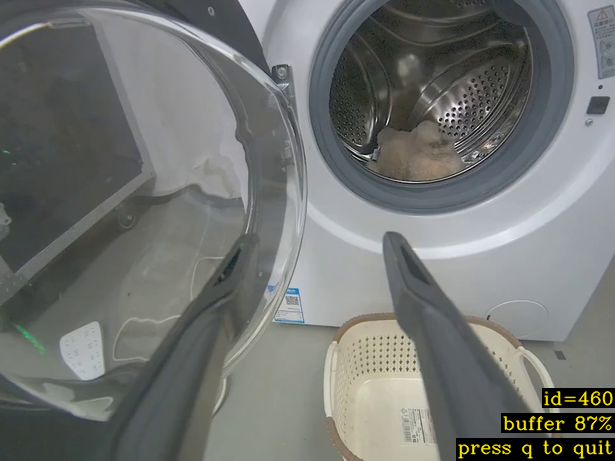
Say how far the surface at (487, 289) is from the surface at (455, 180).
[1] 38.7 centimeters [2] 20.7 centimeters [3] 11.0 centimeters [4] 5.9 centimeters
2
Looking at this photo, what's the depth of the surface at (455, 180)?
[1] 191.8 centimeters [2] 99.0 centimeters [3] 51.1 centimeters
3
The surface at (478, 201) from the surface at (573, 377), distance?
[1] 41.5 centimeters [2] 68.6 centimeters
1
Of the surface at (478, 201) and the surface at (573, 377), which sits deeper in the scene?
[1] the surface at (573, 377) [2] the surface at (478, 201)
1
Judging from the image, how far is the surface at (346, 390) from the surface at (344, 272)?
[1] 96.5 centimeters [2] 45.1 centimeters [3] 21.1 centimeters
3
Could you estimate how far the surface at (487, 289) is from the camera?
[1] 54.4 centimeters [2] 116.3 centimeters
1
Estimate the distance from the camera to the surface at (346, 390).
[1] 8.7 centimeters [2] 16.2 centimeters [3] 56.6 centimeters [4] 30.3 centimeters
3
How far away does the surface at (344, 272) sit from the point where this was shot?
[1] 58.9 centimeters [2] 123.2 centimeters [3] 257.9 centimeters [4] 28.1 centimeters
1
